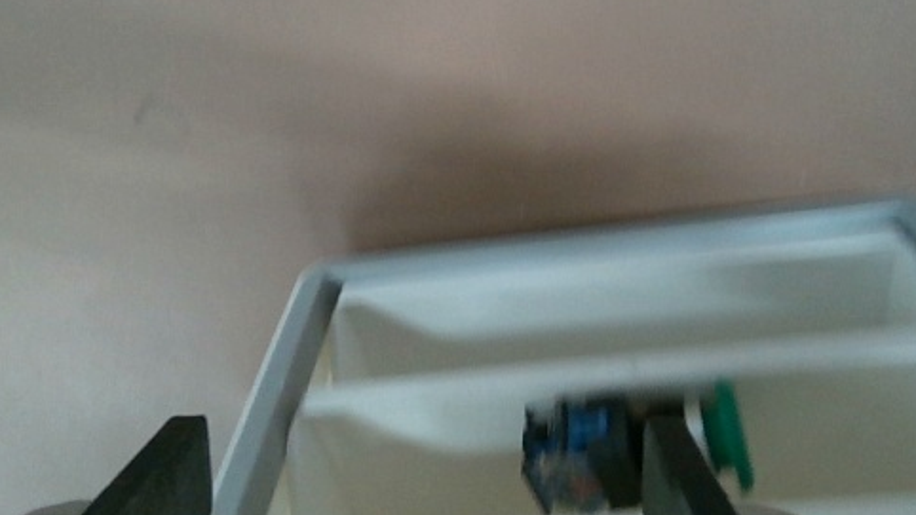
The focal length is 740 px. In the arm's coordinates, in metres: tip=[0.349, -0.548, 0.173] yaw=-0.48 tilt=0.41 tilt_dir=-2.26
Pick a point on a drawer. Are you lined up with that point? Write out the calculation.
Drawer: pixel (622, 287)
Going straight down, the gripper lands at: (483, 128)
Gap right in the image ≈ 0.063 m
Gap up in the image ≈ -0.067 m
Image right, in the arm's axes = (cos(yaw), sin(yaw)) = (cos(-0.48), sin(-0.48)) = (0.887, -0.462)
Image up, in the arm's axes = (-sin(yaw), cos(yaw)) = (0.462, 0.887)
Move = gap right × image right + gap up × image up = 0.063 × (0.887, -0.462) + (-0.067) × (0.462, 0.887) = (0.025, -0.089) m
Goal = tip + move = (0.349, -0.548) + (0.025, -0.089) = (0.374, -0.637) m
Length of the move = √(0.025² + (-0.089)²) = 0.092 m
Lined up (within 0.02 m)? 0.092 ≥ 0.02, so no
